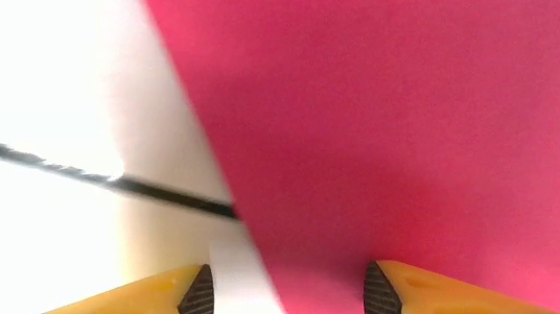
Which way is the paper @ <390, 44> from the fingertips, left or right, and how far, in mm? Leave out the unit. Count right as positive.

20

